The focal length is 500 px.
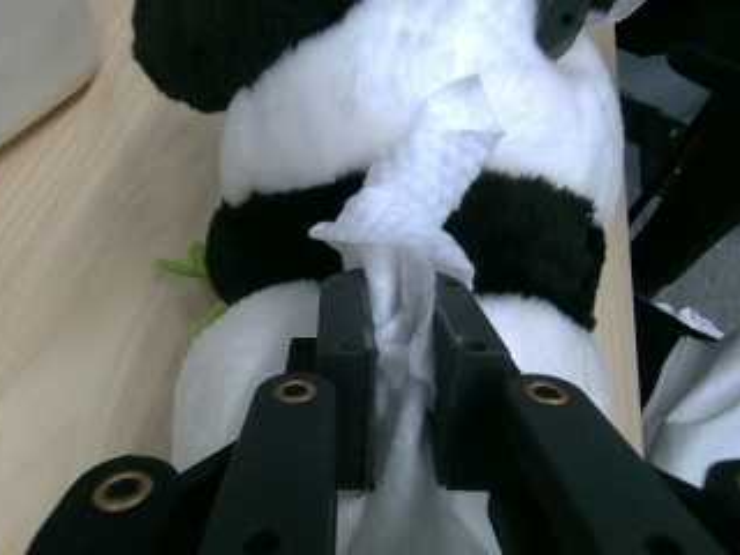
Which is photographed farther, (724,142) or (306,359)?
(724,142)

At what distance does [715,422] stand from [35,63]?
0.399 metres

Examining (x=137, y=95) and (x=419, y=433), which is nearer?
(x=419, y=433)

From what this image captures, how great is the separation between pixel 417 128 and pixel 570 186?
1.77 inches

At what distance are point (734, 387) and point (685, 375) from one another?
0.050 metres

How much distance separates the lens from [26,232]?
0.212m

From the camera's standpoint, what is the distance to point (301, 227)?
13.3 cm

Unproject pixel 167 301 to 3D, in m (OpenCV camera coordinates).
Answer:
(-0.088, 0.010, 0.213)

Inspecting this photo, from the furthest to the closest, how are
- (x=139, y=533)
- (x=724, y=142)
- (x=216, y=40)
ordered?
(x=724, y=142) > (x=216, y=40) > (x=139, y=533)

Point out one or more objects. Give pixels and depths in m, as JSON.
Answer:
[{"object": "crumpled white wipe", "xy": [422, 174], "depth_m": 0.117}]

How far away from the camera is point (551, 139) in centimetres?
13.3

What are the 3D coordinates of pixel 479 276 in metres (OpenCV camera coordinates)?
(0.025, 0.000, 0.114)

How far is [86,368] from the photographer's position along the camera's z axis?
19.3 cm

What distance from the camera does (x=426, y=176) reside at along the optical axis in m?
0.119

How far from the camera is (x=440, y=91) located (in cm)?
12.7

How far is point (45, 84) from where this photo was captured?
8.77 inches

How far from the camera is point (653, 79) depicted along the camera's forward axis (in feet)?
4.610
